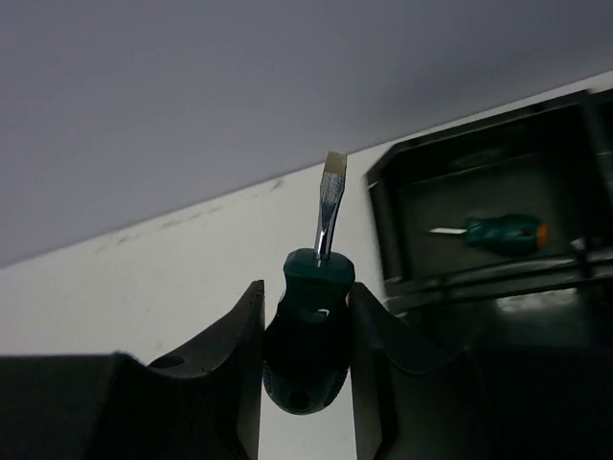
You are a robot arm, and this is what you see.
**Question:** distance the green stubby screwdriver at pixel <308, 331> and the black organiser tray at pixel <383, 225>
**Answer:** 0.206 m

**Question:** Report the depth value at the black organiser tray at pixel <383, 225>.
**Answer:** 0.317 m

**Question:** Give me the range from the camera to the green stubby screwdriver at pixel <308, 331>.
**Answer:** 0.124 m

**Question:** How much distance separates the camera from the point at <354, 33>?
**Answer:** 0.244 m

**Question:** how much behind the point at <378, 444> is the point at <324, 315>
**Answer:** 0.046 m

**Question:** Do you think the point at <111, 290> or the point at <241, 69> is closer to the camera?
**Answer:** the point at <241, 69>

